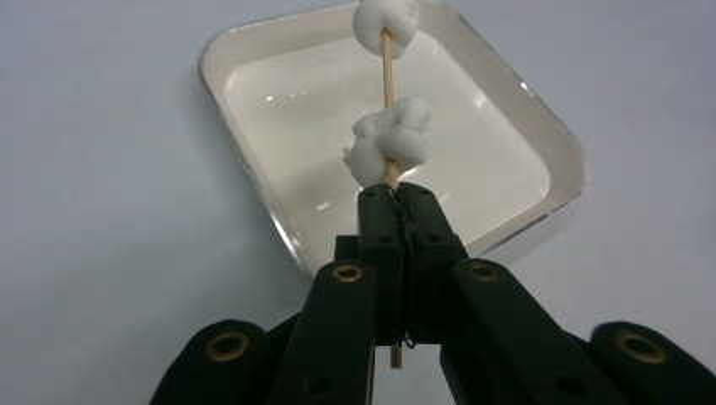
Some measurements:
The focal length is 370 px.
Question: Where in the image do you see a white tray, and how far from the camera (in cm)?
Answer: (292, 171), 16.5 cm

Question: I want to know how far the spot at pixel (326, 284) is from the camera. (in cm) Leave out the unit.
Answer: 6.9

